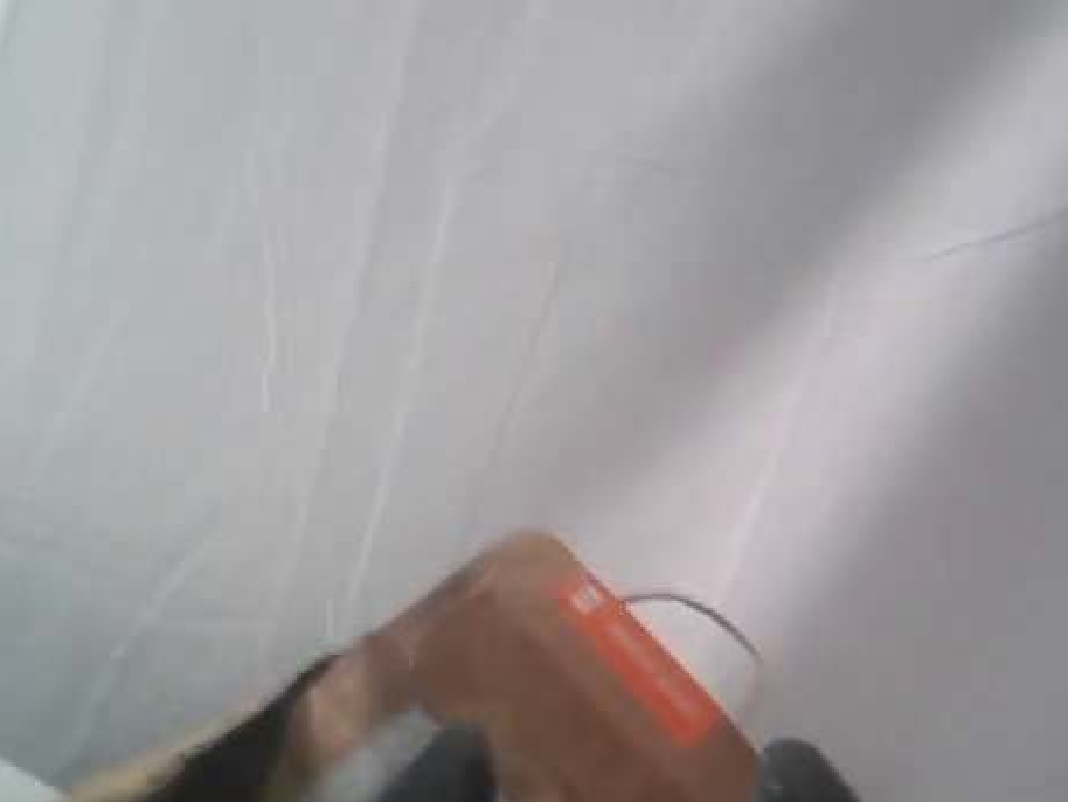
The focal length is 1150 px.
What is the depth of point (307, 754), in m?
0.34
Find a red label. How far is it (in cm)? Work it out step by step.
Location: (662, 683)
Edges: (570, 583), (707, 733)
Apparent size = sqrt((707 - 570)^2 + (733 - 583)^2) = 203 px
Actual size: about 6.1 cm
Depth = focal length * actual size / apparent size = 1150 * 6.1 / 203 = 34.6 cm
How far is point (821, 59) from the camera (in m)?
0.53
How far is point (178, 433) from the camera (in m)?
0.72
